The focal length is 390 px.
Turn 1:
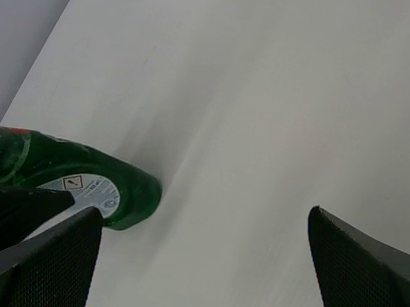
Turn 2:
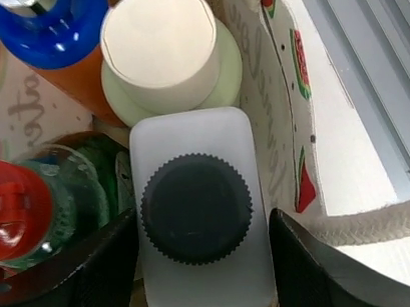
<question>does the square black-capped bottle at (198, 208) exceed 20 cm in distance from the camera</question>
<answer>No</answer>
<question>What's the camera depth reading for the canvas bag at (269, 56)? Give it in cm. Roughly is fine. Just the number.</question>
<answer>19</answer>
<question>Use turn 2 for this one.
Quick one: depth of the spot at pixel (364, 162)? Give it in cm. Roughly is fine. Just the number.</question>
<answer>30</answer>
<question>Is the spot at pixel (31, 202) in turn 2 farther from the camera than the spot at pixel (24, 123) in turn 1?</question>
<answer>No</answer>
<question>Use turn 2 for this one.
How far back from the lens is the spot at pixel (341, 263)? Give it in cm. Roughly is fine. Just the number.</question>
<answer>9</answer>
